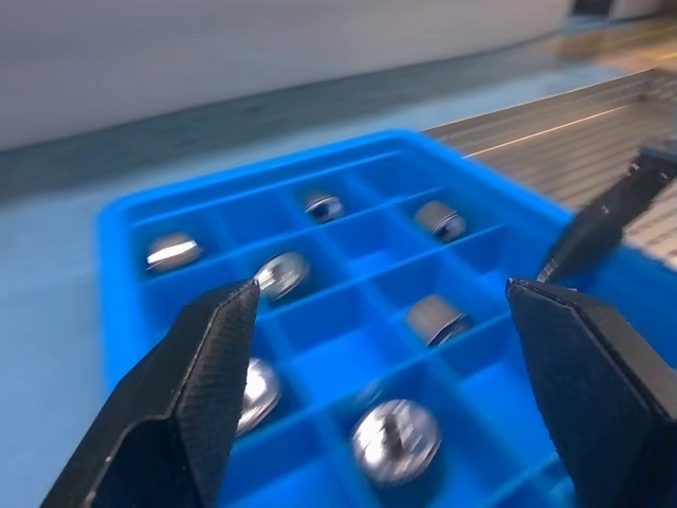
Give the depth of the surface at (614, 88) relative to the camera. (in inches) 19in, roughly.
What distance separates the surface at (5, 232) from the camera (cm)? About 35cm.
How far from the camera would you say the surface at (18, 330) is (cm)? I'd estimate 25cm.
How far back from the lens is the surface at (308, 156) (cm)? I'd estimate 30cm.
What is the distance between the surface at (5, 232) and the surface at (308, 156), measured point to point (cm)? ~27cm
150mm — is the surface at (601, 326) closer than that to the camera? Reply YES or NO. YES.
